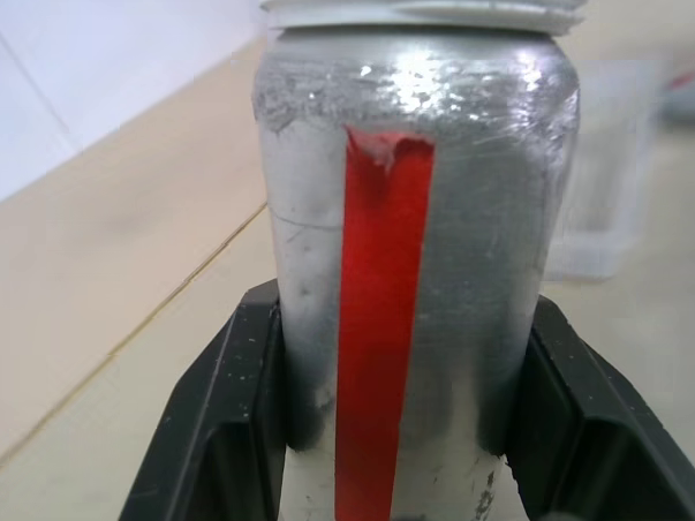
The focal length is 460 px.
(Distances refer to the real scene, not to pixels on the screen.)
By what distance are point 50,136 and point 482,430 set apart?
64.5 centimetres

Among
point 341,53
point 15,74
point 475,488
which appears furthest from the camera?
point 15,74

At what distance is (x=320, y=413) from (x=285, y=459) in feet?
0.04

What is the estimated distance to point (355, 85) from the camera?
56 millimetres

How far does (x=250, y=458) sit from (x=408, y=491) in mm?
28

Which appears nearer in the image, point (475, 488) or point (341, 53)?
point (341, 53)

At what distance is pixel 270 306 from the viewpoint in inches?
2.96

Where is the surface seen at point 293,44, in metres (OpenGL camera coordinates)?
(-0.007, 0.029, -0.060)

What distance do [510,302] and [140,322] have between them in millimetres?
235

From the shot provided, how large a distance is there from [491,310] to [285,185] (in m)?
0.03

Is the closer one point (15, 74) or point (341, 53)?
point (341, 53)

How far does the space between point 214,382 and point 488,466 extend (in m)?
0.05

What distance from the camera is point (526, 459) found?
70 mm

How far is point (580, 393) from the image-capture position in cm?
6.0

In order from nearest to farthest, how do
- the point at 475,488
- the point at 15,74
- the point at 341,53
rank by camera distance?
the point at 341,53
the point at 475,488
the point at 15,74

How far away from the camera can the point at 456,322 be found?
0.06 meters

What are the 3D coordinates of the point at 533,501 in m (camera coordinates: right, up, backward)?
(0.028, -0.037, -0.068)

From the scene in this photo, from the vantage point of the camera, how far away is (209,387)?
0.06 meters

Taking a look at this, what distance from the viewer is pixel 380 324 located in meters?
0.06

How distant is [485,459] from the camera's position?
0.07m

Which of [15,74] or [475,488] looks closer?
[475,488]

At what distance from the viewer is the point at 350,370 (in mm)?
63

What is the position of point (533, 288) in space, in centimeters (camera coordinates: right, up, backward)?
(2.6, -0.4, -6.3)
